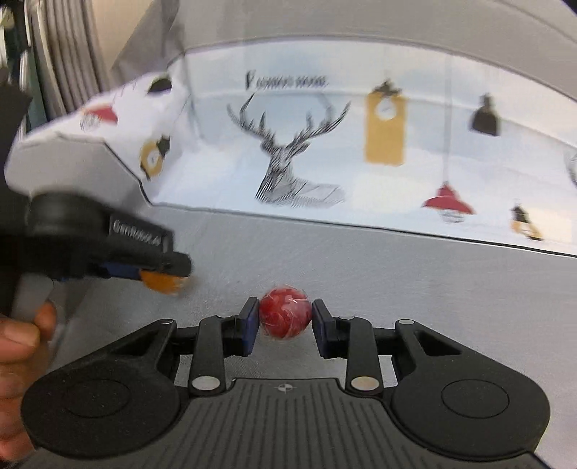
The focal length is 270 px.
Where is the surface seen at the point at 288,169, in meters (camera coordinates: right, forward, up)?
(0.003, 0.399, 0.110)

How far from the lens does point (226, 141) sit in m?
0.433

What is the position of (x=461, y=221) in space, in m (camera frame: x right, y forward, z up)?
(0.235, 0.309, 0.028)

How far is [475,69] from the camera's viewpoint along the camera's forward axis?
0.890ft

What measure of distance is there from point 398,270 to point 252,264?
0.516 feet

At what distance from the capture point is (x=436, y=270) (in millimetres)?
261

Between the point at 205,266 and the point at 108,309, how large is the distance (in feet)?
0.423

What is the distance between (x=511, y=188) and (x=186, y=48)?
0.592m

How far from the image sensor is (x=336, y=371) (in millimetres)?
200

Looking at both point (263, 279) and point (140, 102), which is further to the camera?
point (140, 102)

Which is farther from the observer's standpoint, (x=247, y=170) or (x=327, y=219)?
(x=247, y=170)

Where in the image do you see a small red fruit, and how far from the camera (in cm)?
(285, 318), 13.0 cm

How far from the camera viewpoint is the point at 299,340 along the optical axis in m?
0.223

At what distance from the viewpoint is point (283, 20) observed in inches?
12.20

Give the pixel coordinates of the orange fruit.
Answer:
(162, 283)

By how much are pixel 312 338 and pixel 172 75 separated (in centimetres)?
48.9

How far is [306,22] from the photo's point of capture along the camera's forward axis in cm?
30.7

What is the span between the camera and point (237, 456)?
0.036 meters

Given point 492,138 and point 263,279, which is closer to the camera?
point 263,279
